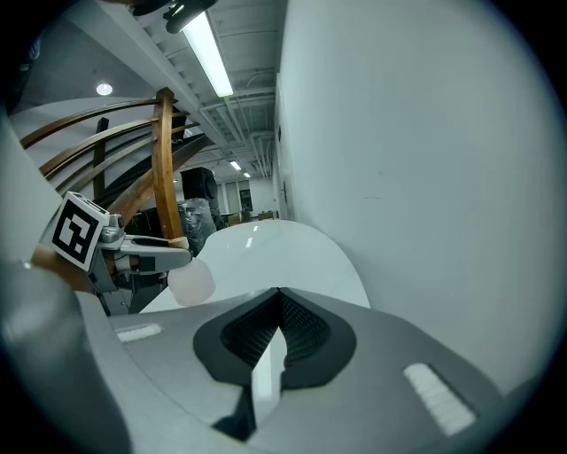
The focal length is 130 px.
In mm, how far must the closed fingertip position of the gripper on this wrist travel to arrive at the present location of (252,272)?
264

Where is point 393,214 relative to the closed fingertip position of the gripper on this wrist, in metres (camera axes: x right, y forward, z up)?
(0.206, 0.093, 0.075)

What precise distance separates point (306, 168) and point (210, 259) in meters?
0.623

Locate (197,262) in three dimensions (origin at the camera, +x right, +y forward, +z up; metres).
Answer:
(-0.131, 0.182, -0.056)

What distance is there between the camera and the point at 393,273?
0.671 feet

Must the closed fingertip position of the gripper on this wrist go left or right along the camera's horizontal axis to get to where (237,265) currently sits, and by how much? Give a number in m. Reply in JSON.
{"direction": "left", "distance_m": 0.129}

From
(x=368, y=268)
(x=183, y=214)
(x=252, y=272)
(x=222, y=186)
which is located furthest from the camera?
(x=222, y=186)

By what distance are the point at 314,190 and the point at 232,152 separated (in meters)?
3.127

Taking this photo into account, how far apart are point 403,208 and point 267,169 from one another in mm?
3736

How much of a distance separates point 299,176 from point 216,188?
90.63 inches

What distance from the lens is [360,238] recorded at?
31.4cm

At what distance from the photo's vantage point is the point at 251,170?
342.2 cm

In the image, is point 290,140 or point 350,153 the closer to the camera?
point 350,153

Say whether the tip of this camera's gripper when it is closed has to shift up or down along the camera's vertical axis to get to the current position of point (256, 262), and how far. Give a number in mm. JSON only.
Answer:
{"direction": "down", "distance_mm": 58}

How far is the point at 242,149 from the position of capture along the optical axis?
9.450 feet

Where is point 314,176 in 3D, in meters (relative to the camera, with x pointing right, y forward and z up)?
(0.147, 0.592, 0.229)

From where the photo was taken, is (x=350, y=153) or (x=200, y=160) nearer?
(x=350, y=153)

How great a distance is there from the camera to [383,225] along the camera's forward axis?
22.9cm

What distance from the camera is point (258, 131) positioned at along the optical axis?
215.7 centimetres

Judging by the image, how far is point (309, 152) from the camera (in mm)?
587

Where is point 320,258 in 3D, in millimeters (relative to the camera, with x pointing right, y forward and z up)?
(109, 371, -92)

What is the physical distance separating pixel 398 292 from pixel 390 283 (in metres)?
0.025

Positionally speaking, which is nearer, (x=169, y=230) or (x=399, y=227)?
(x=399, y=227)

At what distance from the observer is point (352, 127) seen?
258 millimetres

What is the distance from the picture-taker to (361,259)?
1.021ft

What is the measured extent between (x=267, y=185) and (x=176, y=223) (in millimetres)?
3138

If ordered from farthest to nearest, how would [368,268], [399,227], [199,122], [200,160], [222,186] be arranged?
[222,186]
[200,160]
[199,122]
[368,268]
[399,227]
